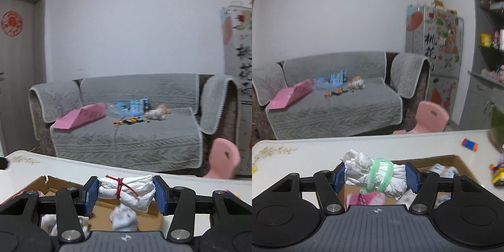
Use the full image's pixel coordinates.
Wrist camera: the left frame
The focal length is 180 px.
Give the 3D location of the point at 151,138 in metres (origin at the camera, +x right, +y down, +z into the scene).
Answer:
(0.160, 0.074, 1.167)

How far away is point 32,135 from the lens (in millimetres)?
2074

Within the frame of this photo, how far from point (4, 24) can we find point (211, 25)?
2.125 meters

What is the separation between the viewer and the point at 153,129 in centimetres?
123.5

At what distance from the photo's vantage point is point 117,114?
60.62 inches

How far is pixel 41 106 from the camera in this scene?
143.7cm

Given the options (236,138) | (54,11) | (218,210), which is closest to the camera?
(218,210)

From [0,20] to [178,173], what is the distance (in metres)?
2.258

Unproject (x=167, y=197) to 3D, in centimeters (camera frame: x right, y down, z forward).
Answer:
(2.3, 4.0, 9.7)

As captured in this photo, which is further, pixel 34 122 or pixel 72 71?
pixel 72 71

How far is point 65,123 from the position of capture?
1411mm

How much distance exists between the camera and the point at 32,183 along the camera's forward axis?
1.353 ft

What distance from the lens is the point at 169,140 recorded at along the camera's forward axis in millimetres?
1121

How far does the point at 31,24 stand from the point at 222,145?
2.405m

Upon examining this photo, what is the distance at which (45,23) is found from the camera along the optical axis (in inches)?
77.71

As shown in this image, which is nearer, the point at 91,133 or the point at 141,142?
the point at 141,142

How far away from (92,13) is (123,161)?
162.4 centimetres
